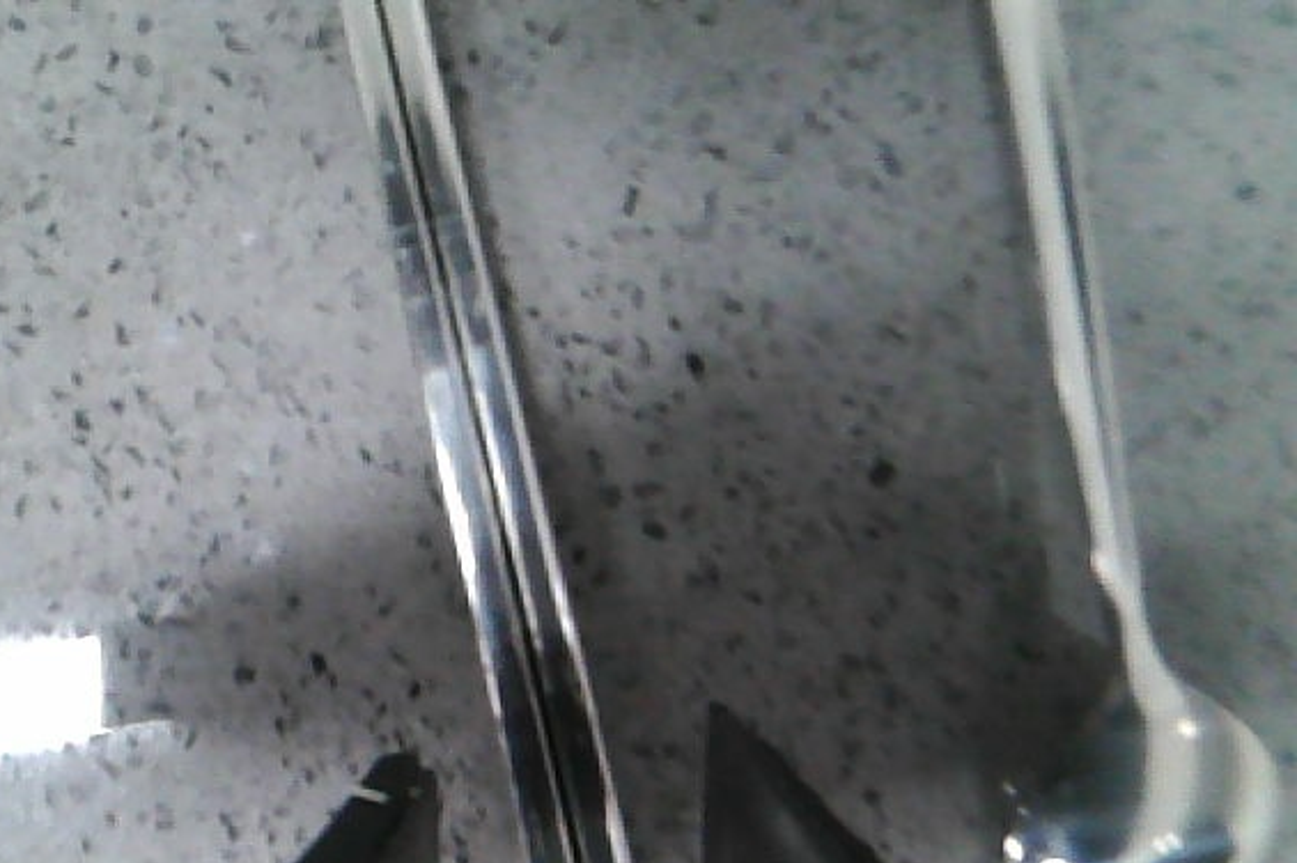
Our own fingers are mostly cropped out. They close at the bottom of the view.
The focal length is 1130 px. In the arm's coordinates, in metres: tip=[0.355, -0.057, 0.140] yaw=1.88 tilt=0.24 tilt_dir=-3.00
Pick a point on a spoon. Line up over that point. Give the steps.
Spoon: at (1137, 854)
Spot straight below the gripper: (573, 751)
Gap right in the image: about 0.073 m
Gap up in the image: about -0.017 m
Image right, in the arm's axes = (cos(yaw), sin(yaw)) = (cos(1.88), sin(1.88)) = (-0.304, 0.953)
Image up, in the arm's axes = (-sin(yaw), cos(yaw)) = (-0.953, -0.304)
Move = gap right * image right + gap up * image up = 0.073 * (-0.304, 0.953) + (-0.017) * (-0.953, -0.304) = (-0.006, 0.075) m
Target = tip + move = (0.355, -0.057) + (-0.006, 0.075) = (0.349, 0.018) m
Distance to move = sqrt((-0.006)^2 + 0.075^2) = 0.075 m
Lined up before the move (within 0.02 m)? 0.075 >= 0.02, so no
